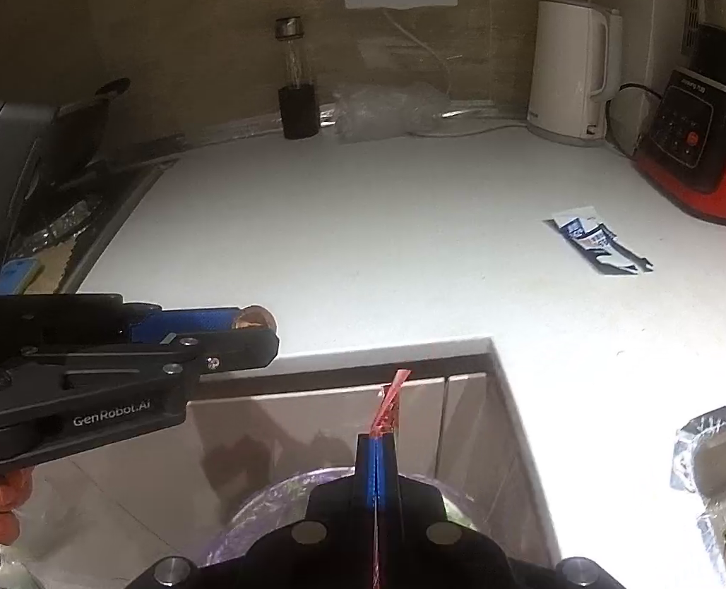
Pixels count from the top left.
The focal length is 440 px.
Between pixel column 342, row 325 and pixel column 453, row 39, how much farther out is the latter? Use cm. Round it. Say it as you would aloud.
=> thirty-four centimetres
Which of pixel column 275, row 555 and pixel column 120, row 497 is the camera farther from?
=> pixel column 120, row 497
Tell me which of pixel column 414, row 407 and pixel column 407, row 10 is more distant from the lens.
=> pixel column 407, row 10
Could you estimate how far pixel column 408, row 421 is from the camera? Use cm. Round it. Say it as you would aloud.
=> forty centimetres
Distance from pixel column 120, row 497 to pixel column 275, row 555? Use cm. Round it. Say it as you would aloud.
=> fifty-six centimetres
